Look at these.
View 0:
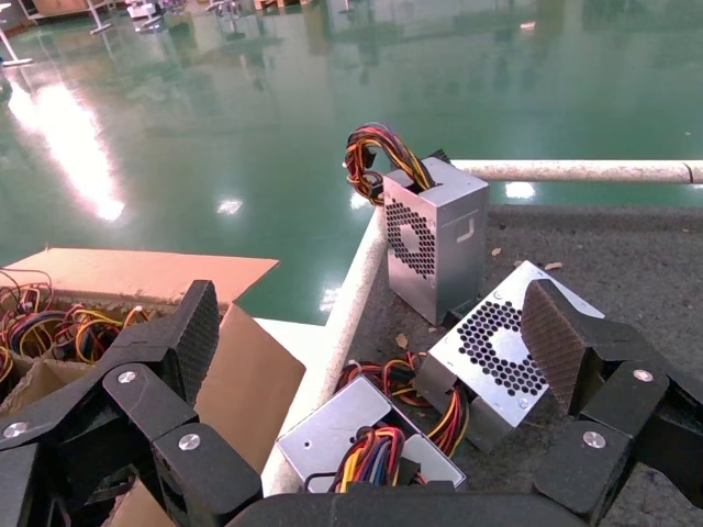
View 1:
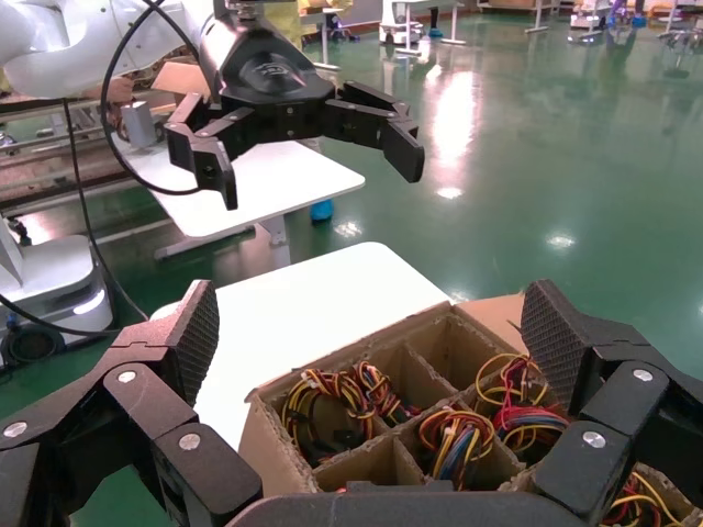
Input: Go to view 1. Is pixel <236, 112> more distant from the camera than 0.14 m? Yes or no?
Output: yes
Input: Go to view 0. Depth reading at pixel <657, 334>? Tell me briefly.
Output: Roughly 0.492 m from the viewpoint.
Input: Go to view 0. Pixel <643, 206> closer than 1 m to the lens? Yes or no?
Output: yes
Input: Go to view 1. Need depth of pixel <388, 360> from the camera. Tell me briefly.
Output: Close to 0.535 m.
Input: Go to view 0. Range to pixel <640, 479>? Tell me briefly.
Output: Maybe 0.374 m.
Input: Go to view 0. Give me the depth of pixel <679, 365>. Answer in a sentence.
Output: I'd say 0.460 m.
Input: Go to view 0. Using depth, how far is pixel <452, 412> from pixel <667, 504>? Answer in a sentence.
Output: That's roughly 0.167 m.
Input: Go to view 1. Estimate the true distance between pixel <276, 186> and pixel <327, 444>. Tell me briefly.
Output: Looks like 1.191 m.
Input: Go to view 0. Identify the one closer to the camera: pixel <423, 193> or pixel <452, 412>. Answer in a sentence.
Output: Pixel <452, 412> is nearer.
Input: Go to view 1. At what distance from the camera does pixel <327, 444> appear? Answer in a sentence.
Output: I'd estimate 0.479 m.
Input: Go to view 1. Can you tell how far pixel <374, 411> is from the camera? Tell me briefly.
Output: 0.452 m, roughly.
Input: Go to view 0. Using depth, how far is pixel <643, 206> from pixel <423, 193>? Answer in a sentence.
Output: The distance is about 0.378 m.
